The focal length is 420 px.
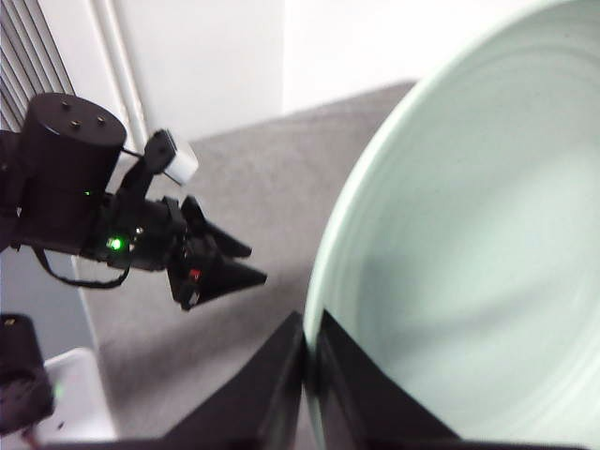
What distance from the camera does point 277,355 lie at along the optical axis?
0.093 m

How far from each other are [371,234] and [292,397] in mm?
52

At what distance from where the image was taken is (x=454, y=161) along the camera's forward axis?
132mm

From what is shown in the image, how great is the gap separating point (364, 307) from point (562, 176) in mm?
88

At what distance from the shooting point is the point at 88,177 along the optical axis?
0.290m

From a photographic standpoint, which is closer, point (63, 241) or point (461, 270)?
point (461, 270)

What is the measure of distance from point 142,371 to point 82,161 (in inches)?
13.38

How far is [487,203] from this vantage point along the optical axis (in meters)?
0.146

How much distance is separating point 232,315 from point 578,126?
0.505 meters

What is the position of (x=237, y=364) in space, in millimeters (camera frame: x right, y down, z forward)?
(-89, 180, 541)

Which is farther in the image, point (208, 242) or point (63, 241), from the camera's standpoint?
point (208, 242)

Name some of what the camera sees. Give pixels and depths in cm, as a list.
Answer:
- pale green plate [469, 254]: 15.1 cm

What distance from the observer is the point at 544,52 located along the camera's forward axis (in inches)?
4.86

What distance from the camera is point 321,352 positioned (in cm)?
10.1

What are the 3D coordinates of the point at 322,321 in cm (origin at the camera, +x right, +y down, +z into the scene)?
(0.4, 2.6, 11.0)

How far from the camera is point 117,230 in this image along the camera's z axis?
1.086 ft

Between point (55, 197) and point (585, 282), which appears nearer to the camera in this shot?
point (585, 282)

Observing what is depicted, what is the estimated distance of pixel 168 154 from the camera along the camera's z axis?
12.74 inches
